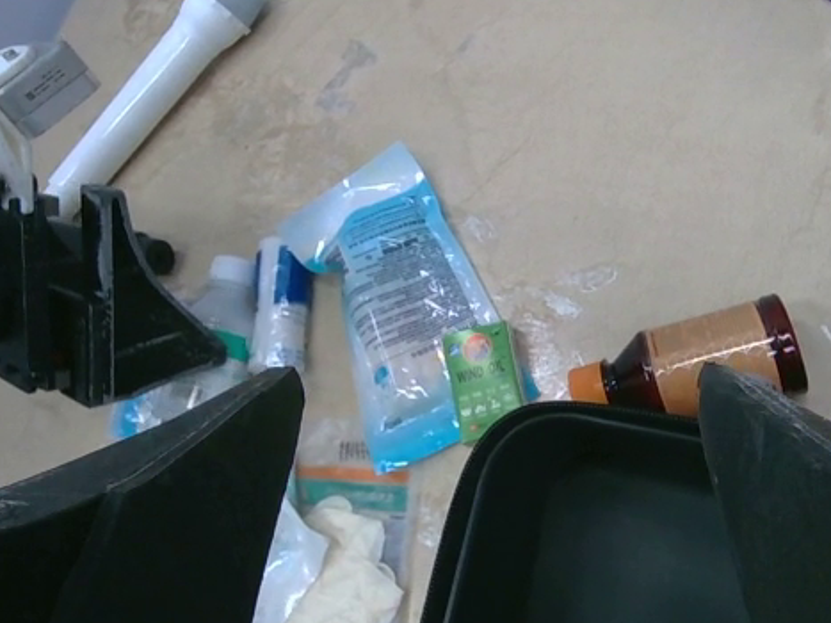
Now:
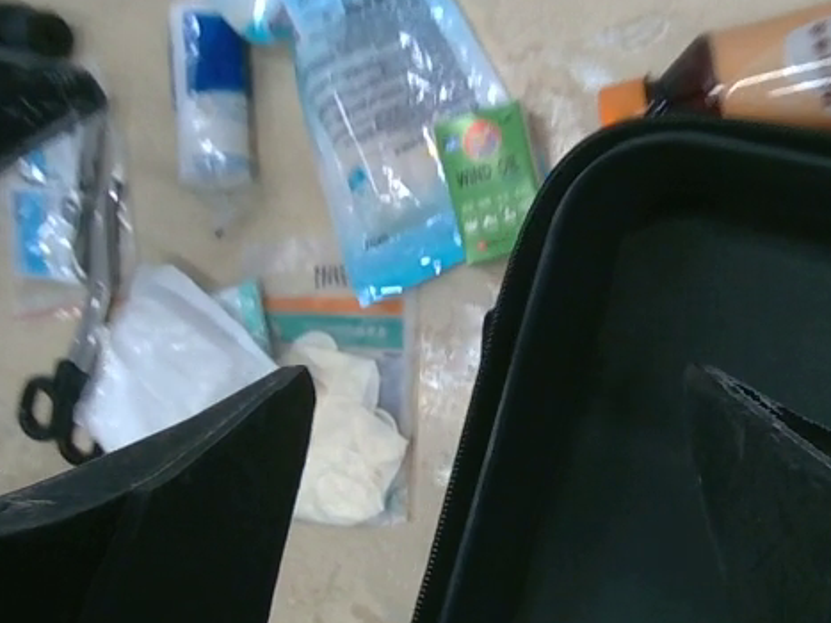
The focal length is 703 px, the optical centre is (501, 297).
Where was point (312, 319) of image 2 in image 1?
[334, 485]
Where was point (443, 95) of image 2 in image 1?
[451, 316]
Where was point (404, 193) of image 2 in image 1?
[417, 387]
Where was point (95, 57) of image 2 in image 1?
[190, 274]
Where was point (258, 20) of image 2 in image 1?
[318, 257]
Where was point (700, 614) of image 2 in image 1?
out of view
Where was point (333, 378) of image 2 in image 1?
[347, 535]
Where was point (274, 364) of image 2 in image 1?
[301, 520]
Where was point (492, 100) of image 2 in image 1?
[487, 319]
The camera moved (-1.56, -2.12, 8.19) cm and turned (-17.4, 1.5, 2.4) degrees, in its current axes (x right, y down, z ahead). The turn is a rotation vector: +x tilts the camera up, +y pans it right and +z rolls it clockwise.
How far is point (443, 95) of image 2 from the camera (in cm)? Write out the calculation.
Match in image 1: (451, 316)
Lens distortion: small
Without the rotation = (451, 316) rotated by (17.4, -1.5, -2.4) degrees = (426, 100)
Disparity in x = 426 − 443 = -17 px
Pixels from centre = 426 − 501 = -75 px
Depth = (focal length × move right − pixels from centre × move ahead) / disparity = (703 × (-1.56) − (-75) × 8.19) / (-17) = (-1096.68 − (-614.25)) / (-17) = -482.43 / (-17) = 28.4 cm
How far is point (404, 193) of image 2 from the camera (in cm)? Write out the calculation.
Match in image 1: (417, 387)
Lens distortion: small
Without the rotation = (417, 387) rotated by (17.4, -1.5, -2.4) degrees = (397, 176)
Disparity in y = 176 − 193 = -17 px
Pixels from centre = 176 − 297 = -121 px
Depth = (focal length × move down − pixels from centre × move ahead) / disparity = (703 × (-2.12) − (-121) × 8.19) / (-17) = (-1490.36 − (-990.99)) / (-17) = -499.37 / (-17) = 29.4 cm
